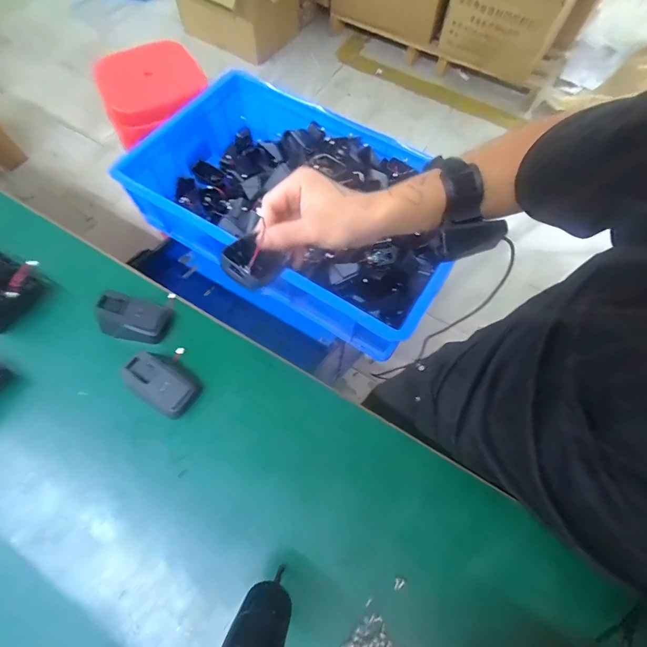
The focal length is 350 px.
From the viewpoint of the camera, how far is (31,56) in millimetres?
1744

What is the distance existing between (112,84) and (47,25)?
1.55 metres

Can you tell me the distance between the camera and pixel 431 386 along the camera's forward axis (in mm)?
412

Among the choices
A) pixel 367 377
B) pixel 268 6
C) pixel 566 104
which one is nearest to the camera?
pixel 367 377

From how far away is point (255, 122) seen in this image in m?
0.82

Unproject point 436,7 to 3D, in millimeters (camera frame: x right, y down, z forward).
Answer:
(471, -1322, 1458)

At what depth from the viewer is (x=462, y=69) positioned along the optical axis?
165.7 cm

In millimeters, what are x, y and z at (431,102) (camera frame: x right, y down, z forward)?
(503, -1030, 1625)

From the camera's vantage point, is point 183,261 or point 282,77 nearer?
point 183,261

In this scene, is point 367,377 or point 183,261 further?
point 367,377

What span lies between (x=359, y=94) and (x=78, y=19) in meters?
1.53

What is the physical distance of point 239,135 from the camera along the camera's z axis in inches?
32.20

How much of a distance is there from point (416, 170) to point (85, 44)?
1939mm

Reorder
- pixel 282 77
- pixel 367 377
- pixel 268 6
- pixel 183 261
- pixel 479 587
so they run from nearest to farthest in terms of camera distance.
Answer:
pixel 479 587, pixel 183 261, pixel 367 377, pixel 268 6, pixel 282 77

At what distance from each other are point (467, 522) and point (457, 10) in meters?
1.89

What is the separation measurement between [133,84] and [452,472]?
1.14 meters

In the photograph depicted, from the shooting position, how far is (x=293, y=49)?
5.672ft

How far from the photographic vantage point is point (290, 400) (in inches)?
13.95

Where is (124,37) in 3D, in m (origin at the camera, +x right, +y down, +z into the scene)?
(-0.936, -1.348, 1.646)

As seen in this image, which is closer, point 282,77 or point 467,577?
point 467,577

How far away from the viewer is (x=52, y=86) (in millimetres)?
1599

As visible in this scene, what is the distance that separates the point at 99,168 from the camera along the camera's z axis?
4.498ft

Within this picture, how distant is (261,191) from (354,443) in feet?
1.73
